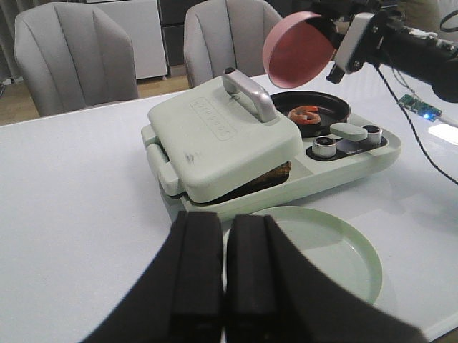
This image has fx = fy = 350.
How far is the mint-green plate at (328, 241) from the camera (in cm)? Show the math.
True span ≈ 14.8 cm
Edges: (286, 206), (380, 284)
Apparent span = √((380 − 286)² + (284 − 206)²) = 122 px
Depth = focal length × true span / apparent span = 350 × 14.8 / 122 = 42.5 cm
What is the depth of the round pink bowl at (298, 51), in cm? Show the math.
True span ≈ 10.3 cm
Edges: (263, 62), (326, 37)
Apparent span = √((326 − 263)² + (62 − 37)²) = 68 px
Depth = focal length × true span / apparent span = 350 × 10.3 / 68 = 53.0 cm
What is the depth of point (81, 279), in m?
0.425
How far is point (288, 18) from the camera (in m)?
0.556
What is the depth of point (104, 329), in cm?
6.3
